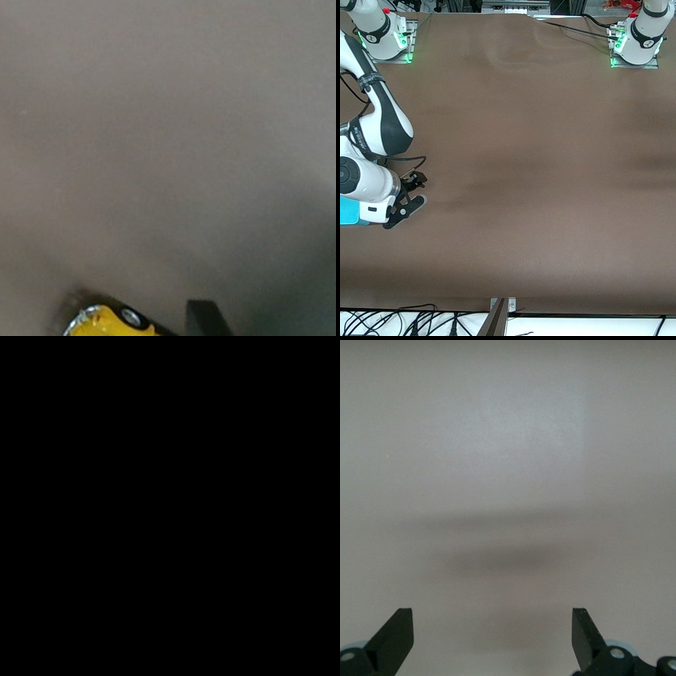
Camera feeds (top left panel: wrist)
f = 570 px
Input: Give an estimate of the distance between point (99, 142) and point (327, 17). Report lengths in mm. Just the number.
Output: 117
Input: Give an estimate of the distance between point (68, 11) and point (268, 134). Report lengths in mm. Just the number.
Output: 109
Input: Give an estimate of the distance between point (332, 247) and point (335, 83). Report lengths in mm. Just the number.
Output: 80
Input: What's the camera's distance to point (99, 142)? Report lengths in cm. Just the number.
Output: 27.3
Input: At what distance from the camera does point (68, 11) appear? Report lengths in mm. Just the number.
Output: 252
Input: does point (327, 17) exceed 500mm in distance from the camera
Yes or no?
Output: No.
